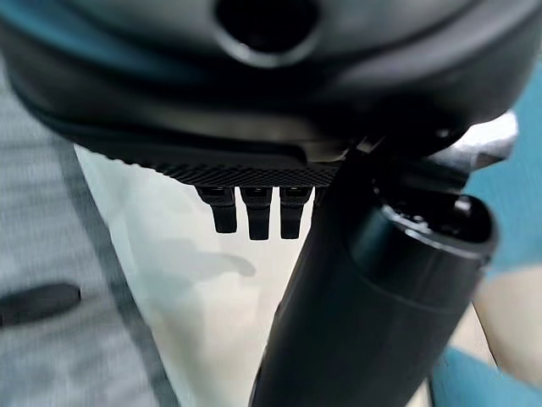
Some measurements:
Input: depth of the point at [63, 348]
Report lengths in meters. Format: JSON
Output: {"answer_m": 0.510}
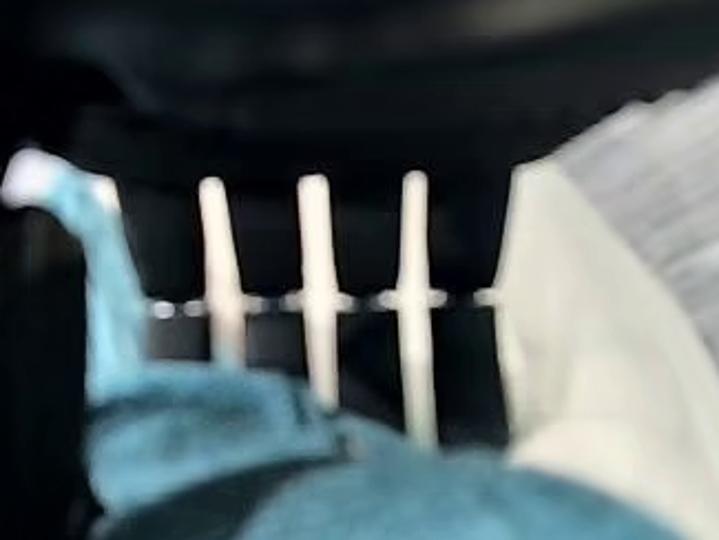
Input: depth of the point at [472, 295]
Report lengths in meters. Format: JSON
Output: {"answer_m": 0.122}
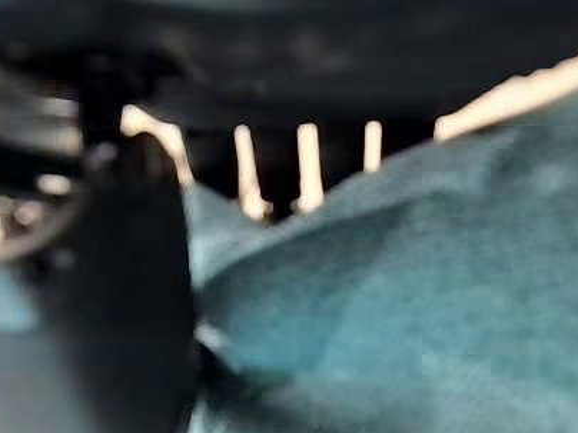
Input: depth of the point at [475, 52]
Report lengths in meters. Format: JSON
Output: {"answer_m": 0.058}
